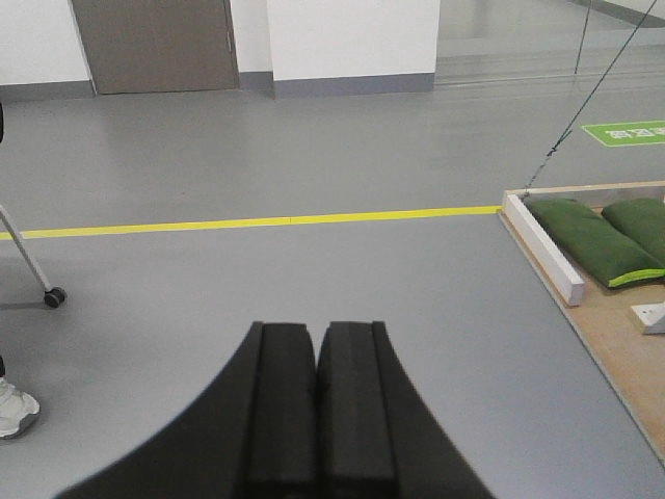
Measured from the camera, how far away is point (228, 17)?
314.4cm

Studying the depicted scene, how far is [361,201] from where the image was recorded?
201.3cm

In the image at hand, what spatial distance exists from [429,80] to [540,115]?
725 millimetres

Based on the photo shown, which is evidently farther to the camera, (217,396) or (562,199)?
(562,199)

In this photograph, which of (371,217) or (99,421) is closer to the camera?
(99,421)

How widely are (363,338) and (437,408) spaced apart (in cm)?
113.8

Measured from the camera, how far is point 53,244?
1862 millimetres

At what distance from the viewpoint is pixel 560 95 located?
2.913 m

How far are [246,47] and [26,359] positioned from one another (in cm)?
239.5

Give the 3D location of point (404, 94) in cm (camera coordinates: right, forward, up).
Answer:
(50.6, 308.2, 79.1)

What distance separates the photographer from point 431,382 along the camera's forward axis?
1229 mm

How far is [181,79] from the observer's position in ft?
10.985

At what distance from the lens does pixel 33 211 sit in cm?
208.5

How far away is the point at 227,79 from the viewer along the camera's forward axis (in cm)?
334.4

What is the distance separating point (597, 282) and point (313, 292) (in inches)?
32.05

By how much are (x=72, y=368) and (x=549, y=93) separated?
9.084ft

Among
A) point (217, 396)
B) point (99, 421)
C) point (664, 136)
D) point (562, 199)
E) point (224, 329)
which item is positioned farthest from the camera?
point (664, 136)

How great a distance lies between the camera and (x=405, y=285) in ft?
5.068

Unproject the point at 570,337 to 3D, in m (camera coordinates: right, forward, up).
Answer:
(0.642, 1.326, -0.285)

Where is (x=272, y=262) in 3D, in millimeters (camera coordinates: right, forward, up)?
(-156, 1689, -119)

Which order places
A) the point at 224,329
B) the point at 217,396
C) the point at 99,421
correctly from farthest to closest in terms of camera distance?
the point at 224,329
the point at 99,421
the point at 217,396

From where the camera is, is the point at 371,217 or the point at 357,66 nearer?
the point at 371,217

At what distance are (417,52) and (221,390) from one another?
10.392ft
